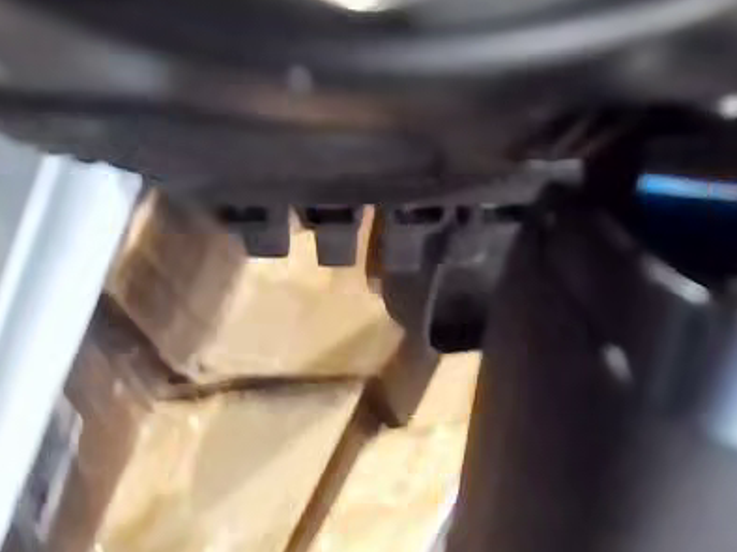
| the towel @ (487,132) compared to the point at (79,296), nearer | Not in view |
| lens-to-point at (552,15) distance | 4.5 cm |
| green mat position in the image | Not in this picture |
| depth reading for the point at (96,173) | 13.7 cm |
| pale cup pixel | Not in view |
